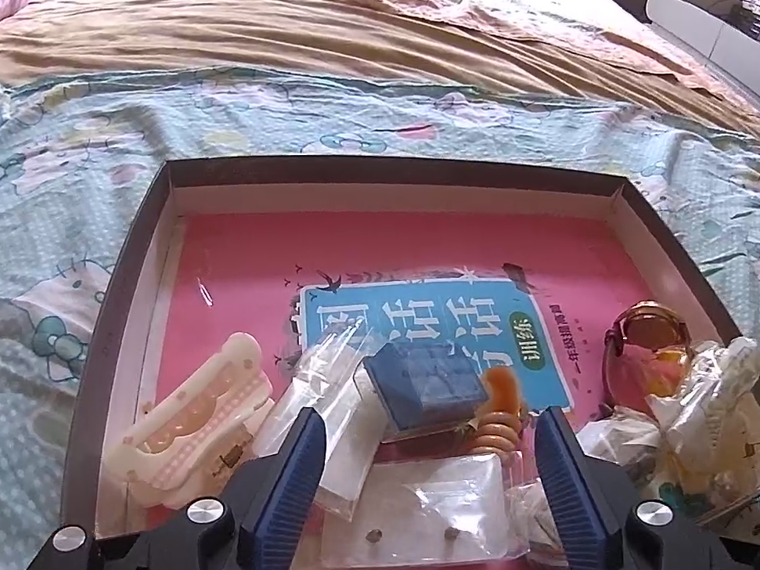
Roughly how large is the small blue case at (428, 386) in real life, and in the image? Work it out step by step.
True size ≈ 3.5 cm
Endpoints: (407, 341), (448, 426)
Apparent size = √((448 - 407)² + (426 - 341)²) = 94 px
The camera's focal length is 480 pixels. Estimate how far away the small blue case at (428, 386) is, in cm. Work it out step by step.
Distance = focal length × true size / apparent size = 480 × 3.5 / 94 = 17.9 cm
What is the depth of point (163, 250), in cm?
23.0
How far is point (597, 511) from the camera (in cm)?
7.6
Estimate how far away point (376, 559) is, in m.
0.142
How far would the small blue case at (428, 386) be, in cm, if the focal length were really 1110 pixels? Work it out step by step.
Distance = focal length × true size / apparent size = 1110 × 3.5 / 94 = 41.3 cm
